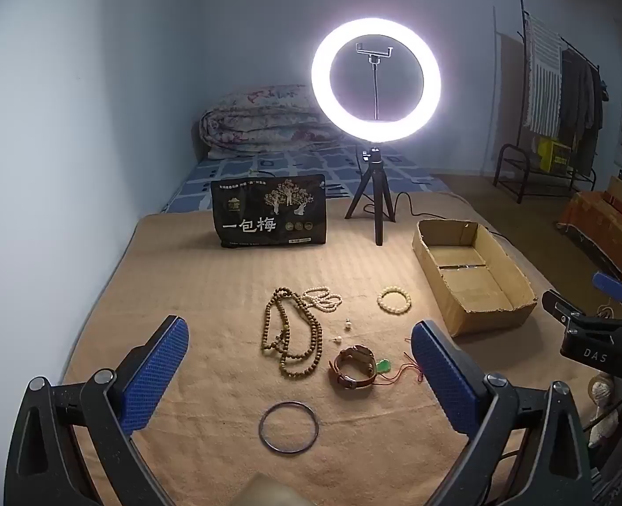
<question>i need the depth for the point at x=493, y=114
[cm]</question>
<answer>Estimated at 168.5 centimeters.</answer>
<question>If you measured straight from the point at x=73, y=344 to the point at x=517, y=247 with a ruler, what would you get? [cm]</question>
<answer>About 174.2 centimeters apart.</answer>
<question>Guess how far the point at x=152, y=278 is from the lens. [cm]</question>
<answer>Its depth is about 48.8 centimeters.</answer>
